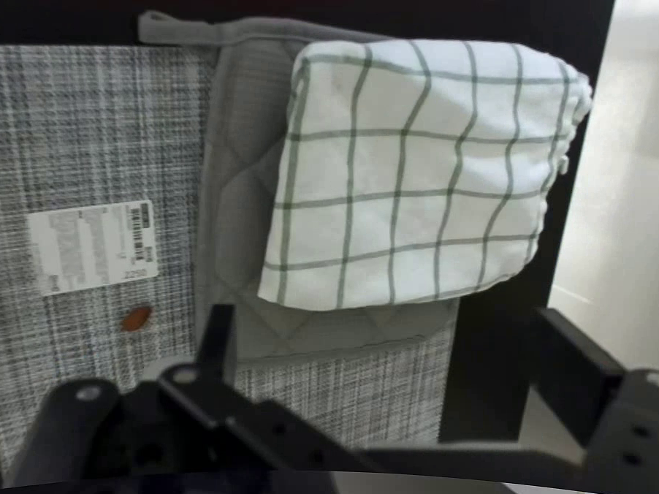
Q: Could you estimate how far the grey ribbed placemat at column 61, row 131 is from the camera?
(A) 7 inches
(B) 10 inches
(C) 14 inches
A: B
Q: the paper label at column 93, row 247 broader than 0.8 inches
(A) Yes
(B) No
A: A
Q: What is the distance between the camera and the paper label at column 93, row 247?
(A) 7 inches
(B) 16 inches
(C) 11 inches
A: C
